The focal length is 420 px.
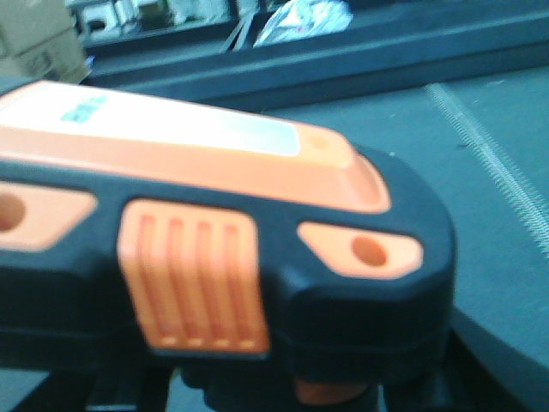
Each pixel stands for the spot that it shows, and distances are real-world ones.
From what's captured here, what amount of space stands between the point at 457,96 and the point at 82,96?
2.244 ft

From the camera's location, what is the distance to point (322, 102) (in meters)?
0.755

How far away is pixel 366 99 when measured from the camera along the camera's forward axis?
735mm

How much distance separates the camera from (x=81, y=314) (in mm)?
61

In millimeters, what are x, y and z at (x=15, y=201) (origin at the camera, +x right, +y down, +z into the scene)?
(-37, 1, 63)

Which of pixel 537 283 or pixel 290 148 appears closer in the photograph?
pixel 290 148

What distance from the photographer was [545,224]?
41.0 cm

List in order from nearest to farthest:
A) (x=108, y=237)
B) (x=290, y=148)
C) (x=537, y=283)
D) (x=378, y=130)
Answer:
(x=108, y=237), (x=290, y=148), (x=537, y=283), (x=378, y=130)

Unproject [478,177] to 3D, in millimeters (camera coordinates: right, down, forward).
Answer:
(239, -18, 492)

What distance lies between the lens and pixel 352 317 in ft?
0.205

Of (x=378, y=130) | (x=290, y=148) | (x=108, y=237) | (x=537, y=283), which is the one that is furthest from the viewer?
(x=378, y=130)

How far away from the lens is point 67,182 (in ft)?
0.216

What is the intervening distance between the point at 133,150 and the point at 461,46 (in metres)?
0.743

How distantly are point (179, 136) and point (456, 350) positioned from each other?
6.7cm

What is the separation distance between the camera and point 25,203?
0.063 m

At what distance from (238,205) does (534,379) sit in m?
0.056

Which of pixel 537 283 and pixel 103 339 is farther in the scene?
pixel 537 283

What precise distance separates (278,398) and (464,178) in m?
0.469

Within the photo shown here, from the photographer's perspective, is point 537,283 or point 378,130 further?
point 378,130

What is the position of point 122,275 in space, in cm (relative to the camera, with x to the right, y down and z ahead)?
(-2.1, 1.2, 6.1)

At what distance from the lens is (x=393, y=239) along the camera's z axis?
70 mm

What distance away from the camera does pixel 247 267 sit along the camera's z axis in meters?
0.062
